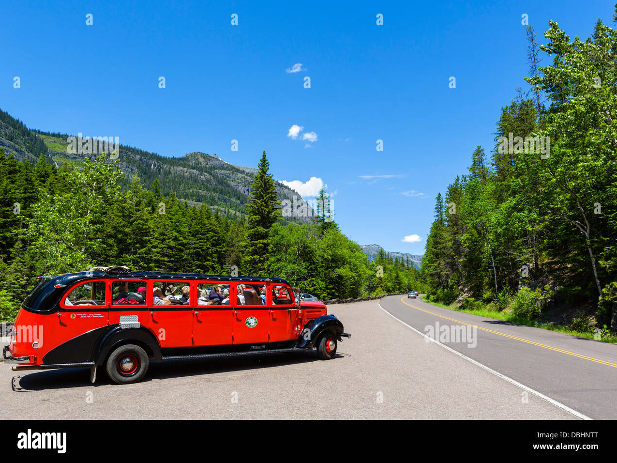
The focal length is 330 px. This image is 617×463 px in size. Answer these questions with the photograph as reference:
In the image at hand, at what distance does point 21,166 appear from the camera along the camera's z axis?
6059 cm

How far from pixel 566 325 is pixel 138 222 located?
46387mm

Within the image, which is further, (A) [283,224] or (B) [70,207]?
(A) [283,224]

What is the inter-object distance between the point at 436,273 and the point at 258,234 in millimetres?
37608

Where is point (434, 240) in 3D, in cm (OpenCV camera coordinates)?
(2665, 191, 6975)

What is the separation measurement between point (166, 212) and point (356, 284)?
41.1 m

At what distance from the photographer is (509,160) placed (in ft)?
146

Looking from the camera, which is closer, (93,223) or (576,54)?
(576,54)

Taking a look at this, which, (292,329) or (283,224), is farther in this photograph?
(283,224)

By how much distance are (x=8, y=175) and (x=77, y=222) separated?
38.4m

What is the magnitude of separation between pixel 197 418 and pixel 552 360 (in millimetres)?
10120

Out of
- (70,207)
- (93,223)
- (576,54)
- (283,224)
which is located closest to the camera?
(576,54)

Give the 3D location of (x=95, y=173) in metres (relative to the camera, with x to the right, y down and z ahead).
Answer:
(-20.43, -5.53, 31.40)

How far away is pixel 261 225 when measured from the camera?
45141 millimetres

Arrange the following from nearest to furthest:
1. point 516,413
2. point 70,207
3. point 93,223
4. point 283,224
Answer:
point 516,413 < point 70,207 < point 93,223 < point 283,224

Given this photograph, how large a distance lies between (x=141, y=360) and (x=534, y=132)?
23643 millimetres

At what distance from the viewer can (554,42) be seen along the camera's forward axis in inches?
780

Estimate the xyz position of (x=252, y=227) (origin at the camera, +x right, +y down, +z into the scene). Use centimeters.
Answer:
(-765, -49, 4511)

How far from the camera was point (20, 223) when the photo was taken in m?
45.6

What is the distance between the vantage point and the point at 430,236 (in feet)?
260

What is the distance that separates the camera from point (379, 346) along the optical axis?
1212 cm

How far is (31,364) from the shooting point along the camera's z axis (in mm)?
5999
